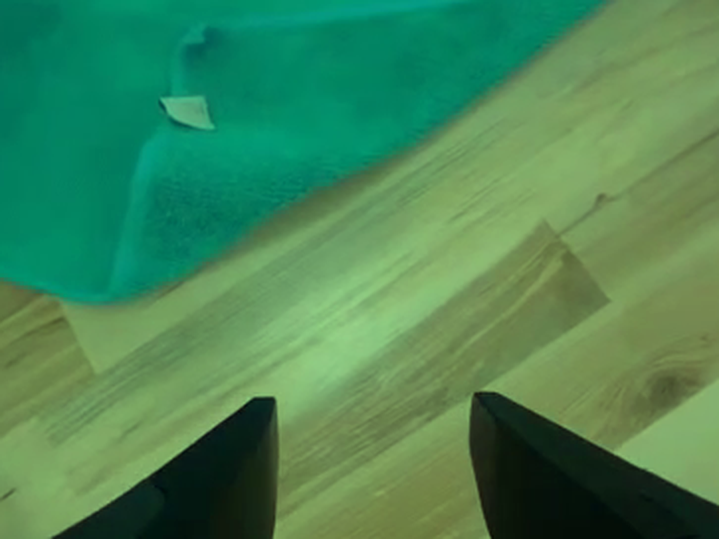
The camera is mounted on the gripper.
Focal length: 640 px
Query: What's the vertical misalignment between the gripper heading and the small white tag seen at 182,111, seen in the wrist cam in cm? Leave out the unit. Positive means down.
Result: -4.2
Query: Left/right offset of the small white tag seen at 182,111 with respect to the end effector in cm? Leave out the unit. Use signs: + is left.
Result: 6.4
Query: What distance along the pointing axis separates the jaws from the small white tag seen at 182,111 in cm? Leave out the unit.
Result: 18.4
